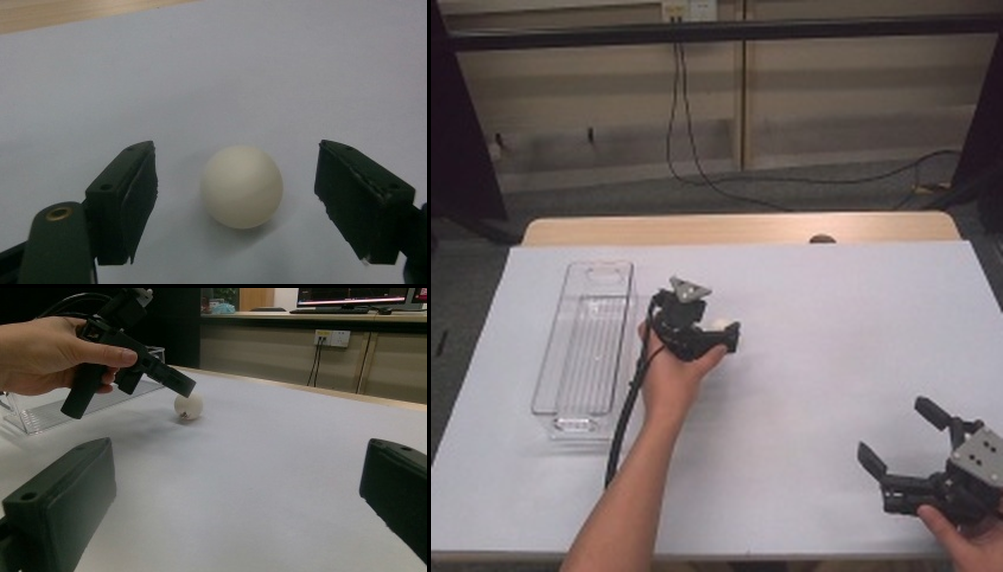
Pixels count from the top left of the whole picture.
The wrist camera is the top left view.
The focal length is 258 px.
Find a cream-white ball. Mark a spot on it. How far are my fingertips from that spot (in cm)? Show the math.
Where the fingertips would meet: pixel (233, 159), depth ~ 11.4 cm
Cream-white ball: pixel (242, 185), depth ~ 11.2 cm
Forward = object depth - fingertip depth = 11.2 - 11.4 = -0.2 cm
Right of the fingertips ~ 0.4 cm
Down from the fingertips ~ 1.1 cm
Distance = sqrt(forward**2 + right**2 + down**2) = sqrt((-0.2)**2 + 0.4**2 + 1.1**2) = 1.2 cm
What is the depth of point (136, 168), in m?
0.080
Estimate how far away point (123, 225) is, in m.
0.068
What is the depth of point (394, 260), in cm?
7.2
